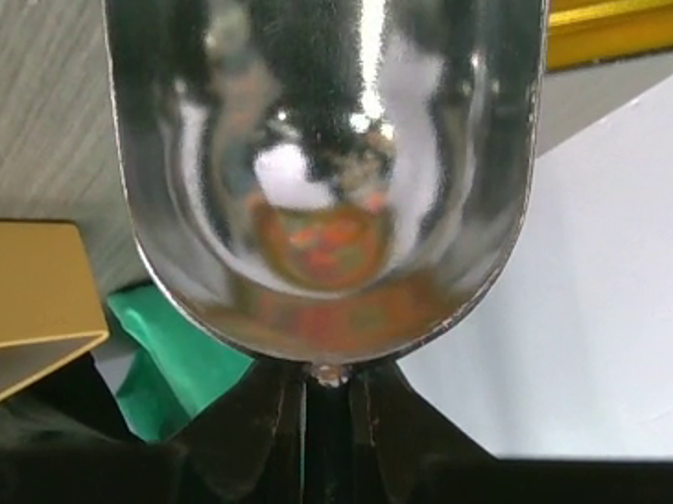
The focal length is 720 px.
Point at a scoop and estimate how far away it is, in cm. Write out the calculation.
Location: (323, 82)
Edges: (113, 84), (539, 84)
Apparent size = 539 - 113 = 426 px
True size ~ 6.1 cm
Depth = focal length * true size / apparent size = 720 * 6.1 / 426 = 10.3 cm
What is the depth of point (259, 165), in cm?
10.1
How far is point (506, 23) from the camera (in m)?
0.10
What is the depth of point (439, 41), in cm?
9.7
